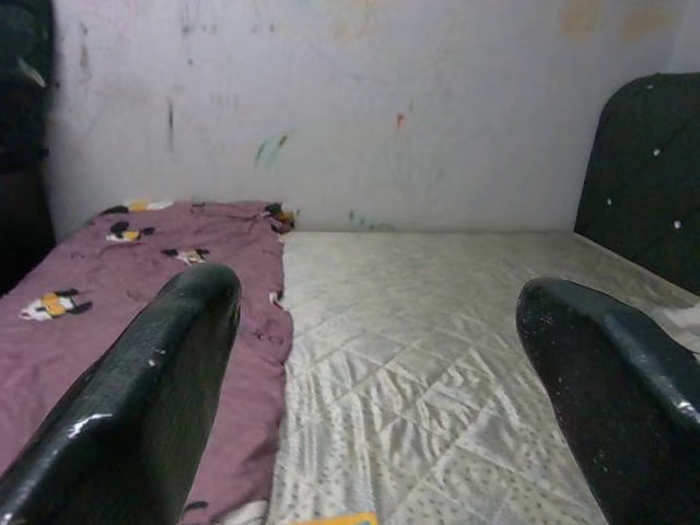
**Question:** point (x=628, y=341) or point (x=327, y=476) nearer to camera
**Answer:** point (x=628, y=341)

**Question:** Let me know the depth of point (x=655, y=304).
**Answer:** roughly 115 centimetres

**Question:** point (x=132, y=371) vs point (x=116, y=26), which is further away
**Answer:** point (x=116, y=26)

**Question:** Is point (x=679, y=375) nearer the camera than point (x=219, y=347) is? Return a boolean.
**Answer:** true

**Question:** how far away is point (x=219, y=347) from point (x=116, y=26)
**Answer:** roughly 151 centimetres

